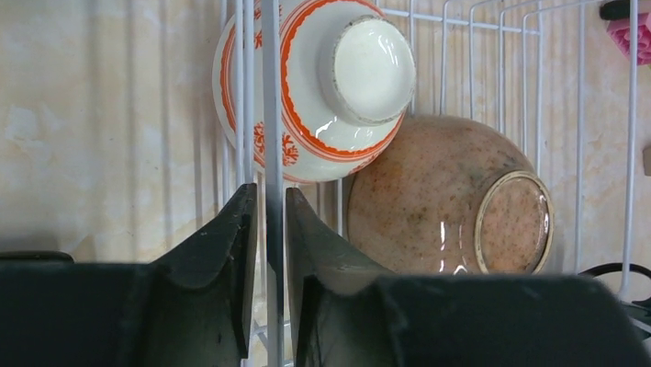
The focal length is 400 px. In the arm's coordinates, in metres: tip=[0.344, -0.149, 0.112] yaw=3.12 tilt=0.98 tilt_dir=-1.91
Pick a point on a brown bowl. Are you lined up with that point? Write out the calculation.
Brown bowl: at (452, 211)
Where the gripper would land if lowered vertically: (200, 185)
Offset right in the picture: about 0.111 m
Offset up in the picture: about -0.012 m
Picture right, in the arm's axes = (cos(yaw), sin(yaw)) = (cos(3.12), sin(3.12)) = (-1.000, 0.022)
Picture up, in the arm's axes = (-sin(yaw), cos(yaw)) = (-0.022, -1.000)
Move = offset right * picture right + offset up * picture up = 0.111 * (-1.000, 0.022) + (-0.012) * (-0.022, -1.000) = (-0.111, 0.014) m
Goal = tip + move = (0.344, -0.149) + (-0.111, 0.014) = (0.233, -0.135) m
Distance to move = sqrt((-0.111)^2 + 0.014^2) = 0.112 m
Lined up (within 0.02 m)? 0.112 >= 0.02, so no
